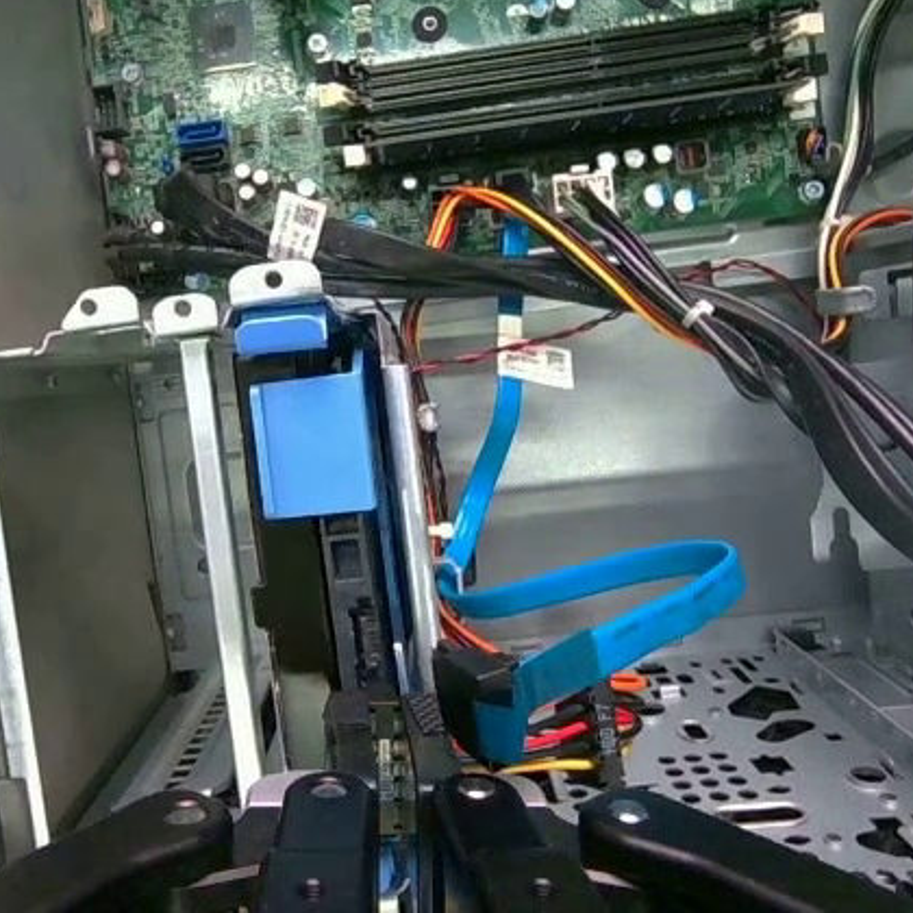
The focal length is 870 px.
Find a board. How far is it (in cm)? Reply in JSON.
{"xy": [198, 48], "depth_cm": 30.2}
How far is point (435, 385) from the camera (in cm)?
31.8
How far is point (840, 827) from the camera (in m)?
0.198
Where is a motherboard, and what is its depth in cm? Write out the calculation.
Location: (364, 42)
Endpoints: (88, 55), (822, 55)
Apparent size = 822 − 88 = 734 px
True size ≈ 24.4 cm
Depth = focal length × true size / apparent size = 870 × 24.4 / 734 = 28.9 cm
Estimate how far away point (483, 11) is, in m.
0.292
